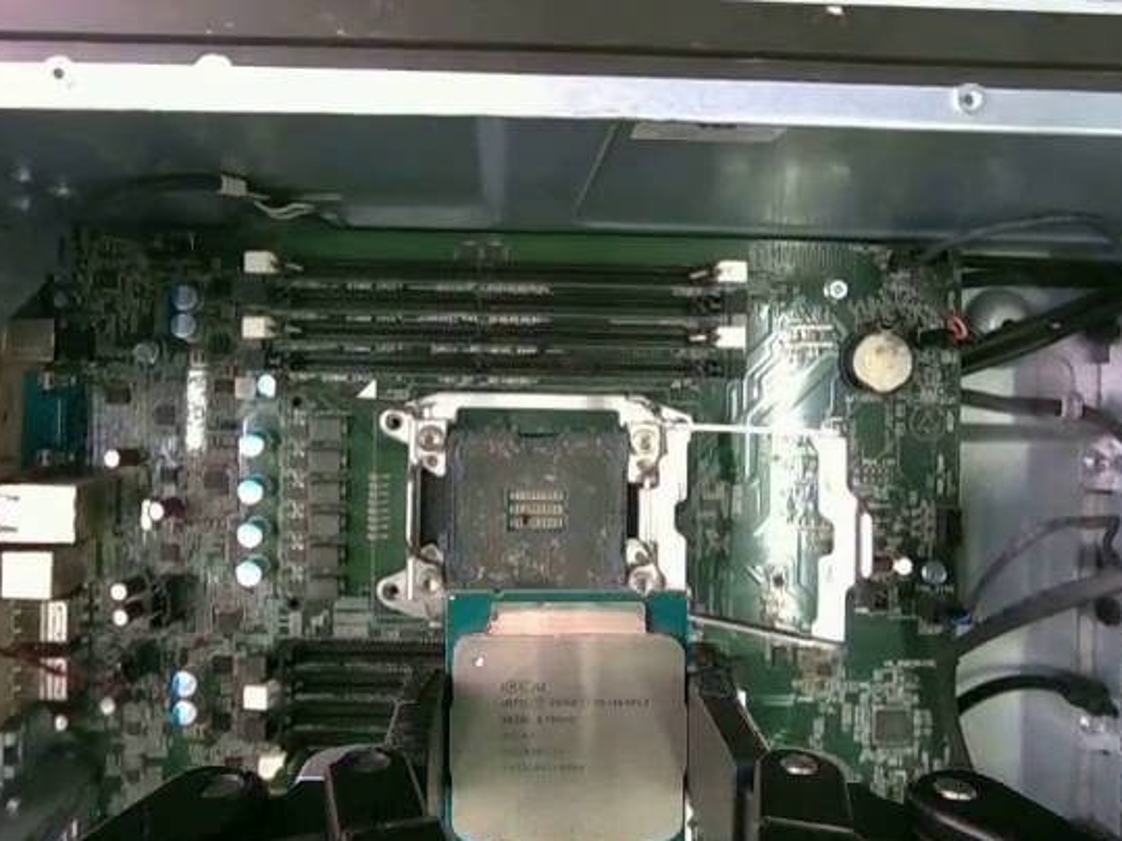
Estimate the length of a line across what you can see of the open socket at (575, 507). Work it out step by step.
Physical size ≈ 8.7 cm
Edge pixels: (407, 506), (676, 509)
Apparent size = √((676 − 407)² + (509 − 506)²) = 269 px
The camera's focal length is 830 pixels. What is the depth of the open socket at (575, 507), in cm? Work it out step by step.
Distance = focal length × physical size / apparent size = 830 × 8.7 / 269 = 26.8 cm
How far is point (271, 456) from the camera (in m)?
0.271
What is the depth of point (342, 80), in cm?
12.3
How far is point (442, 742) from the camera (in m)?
0.142
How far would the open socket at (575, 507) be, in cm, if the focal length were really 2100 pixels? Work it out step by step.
Distance = focal length × physical size / apparent size = 2100 × 8.7 / 269 = 67.9 cm
